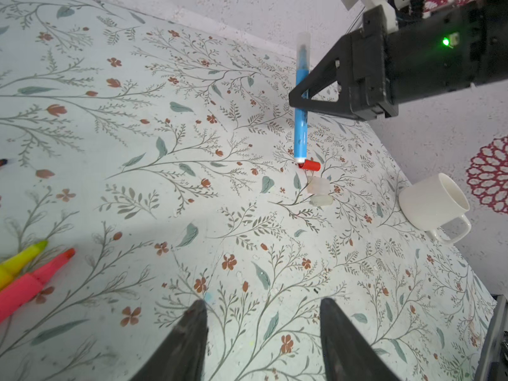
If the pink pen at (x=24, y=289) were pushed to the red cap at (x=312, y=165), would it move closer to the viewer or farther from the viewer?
Farther

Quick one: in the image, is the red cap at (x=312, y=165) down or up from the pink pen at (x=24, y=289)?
Up

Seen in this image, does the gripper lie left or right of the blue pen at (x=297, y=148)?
Left

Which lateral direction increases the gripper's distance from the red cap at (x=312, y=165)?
Left

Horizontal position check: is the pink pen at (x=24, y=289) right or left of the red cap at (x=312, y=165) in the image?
Left

